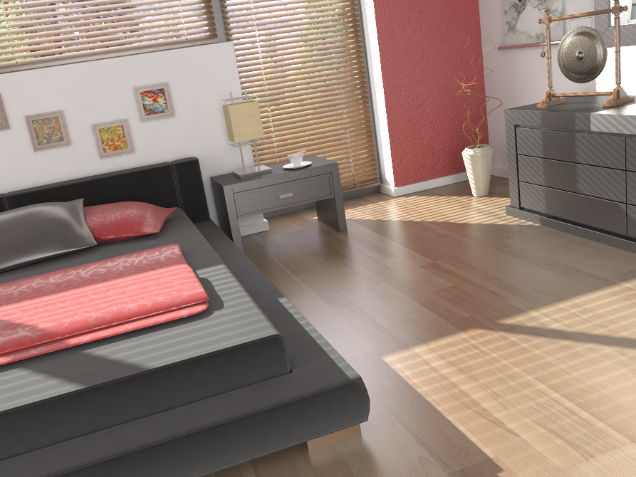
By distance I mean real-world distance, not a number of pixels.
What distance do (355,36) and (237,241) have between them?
175 cm

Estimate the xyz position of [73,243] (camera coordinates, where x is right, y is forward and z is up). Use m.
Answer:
(-1.15, 2.96, -0.02)

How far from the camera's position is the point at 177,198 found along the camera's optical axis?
371 centimetres

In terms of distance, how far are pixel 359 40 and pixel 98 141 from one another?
6.22ft

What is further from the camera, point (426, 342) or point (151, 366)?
point (426, 342)

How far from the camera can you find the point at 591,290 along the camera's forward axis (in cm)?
252

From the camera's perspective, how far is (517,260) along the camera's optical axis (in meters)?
2.94

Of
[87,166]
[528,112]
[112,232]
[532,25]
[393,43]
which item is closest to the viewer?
[112,232]

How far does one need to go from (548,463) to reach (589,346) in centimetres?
64

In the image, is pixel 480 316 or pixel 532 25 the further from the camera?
pixel 532 25

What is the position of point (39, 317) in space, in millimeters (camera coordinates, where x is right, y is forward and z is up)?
(-916, 2069, -259)

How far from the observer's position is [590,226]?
310 cm

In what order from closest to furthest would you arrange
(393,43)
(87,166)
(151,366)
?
1. (151,366)
2. (87,166)
3. (393,43)

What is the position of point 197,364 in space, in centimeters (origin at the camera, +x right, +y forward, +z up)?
(-33, 173, -34)

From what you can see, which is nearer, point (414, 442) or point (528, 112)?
point (414, 442)

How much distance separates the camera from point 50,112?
354cm

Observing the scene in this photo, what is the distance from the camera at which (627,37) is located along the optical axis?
327 centimetres

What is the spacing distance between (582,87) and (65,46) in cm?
308

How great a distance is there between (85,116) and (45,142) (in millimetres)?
265

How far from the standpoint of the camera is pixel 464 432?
68.8 inches

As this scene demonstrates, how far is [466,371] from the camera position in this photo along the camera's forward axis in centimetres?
206

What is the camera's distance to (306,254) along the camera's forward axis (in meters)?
3.50

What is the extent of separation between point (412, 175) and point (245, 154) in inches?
49.5
